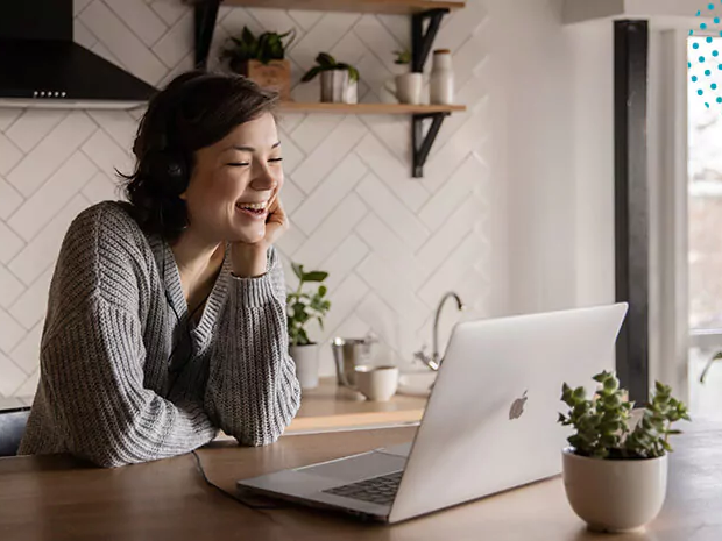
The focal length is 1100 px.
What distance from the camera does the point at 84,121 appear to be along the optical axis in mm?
3147

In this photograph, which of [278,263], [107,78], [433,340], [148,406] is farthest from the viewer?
[433,340]

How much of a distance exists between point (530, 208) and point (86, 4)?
1581 mm

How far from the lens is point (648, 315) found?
12.1ft

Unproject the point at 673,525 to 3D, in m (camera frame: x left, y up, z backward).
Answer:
(-0.36, -0.29, -1.28)

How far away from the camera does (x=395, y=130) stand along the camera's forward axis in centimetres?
351

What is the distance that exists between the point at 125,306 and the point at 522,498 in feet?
2.25

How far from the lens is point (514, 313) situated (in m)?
3.65

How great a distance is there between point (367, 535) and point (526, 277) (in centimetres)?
258

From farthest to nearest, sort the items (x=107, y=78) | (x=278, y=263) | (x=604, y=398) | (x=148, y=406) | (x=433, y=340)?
(x=433, y=340)
(x=107, y=78)
(x=278, y=263)
(x=148, y=406)
(x=604, y=398)

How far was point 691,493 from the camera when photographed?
1.42m

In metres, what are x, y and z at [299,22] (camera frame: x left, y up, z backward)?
(0.19, 0.76, -3.35)

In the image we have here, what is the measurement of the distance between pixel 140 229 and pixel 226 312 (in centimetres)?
21

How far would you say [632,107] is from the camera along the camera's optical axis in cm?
359

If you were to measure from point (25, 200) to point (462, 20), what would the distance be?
1.52m

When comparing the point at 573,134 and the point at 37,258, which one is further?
the point at 573,134

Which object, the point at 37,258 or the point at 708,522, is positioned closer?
the point at 708,522

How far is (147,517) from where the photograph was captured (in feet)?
4.21

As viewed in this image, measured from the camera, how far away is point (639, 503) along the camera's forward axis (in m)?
1.24

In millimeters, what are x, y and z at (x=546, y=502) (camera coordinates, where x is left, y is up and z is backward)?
(-234, -292, -1394)

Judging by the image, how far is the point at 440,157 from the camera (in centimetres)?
358

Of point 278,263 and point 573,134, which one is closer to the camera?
point 278,263

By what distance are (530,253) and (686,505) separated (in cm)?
238
